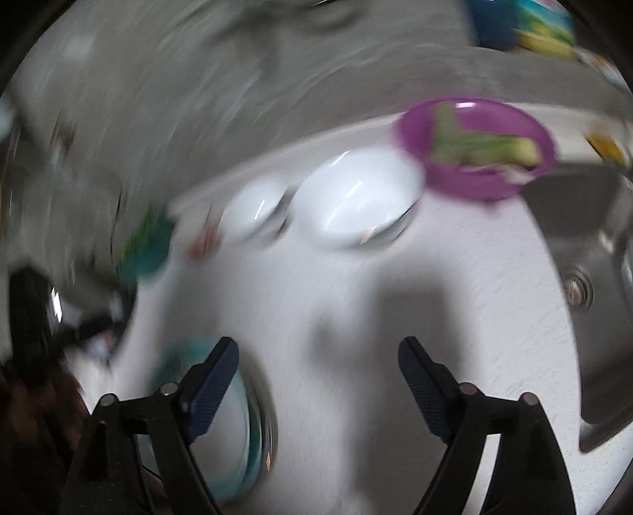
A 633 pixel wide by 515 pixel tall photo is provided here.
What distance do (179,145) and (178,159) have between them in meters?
0.037

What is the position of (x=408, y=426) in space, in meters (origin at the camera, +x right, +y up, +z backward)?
(0.084, -0.136, -0.180)

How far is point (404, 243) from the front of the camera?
0.934 feet

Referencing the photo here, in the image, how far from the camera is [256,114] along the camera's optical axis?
0.344 m

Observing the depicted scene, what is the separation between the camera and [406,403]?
7.61 inches

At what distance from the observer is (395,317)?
24.4 cm

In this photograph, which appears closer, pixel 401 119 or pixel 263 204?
pixel 401 119

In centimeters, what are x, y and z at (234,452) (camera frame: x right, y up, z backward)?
(-10.1, -21.7, -23.1)

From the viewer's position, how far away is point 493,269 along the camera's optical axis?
21.5 centimetres

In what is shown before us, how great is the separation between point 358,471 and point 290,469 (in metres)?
0.074

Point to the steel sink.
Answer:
(585, 277)

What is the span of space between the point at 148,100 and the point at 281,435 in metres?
0.574

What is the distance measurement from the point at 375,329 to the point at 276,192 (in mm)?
290

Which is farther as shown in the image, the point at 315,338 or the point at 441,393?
the point at 315,338

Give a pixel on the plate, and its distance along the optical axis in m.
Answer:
[235, 448], 0.234 m

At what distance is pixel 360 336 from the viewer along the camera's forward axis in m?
0.249

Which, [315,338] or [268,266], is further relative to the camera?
[268,266]

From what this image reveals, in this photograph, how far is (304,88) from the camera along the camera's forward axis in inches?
11.93

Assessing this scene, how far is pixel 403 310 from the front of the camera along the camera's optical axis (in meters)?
0.244
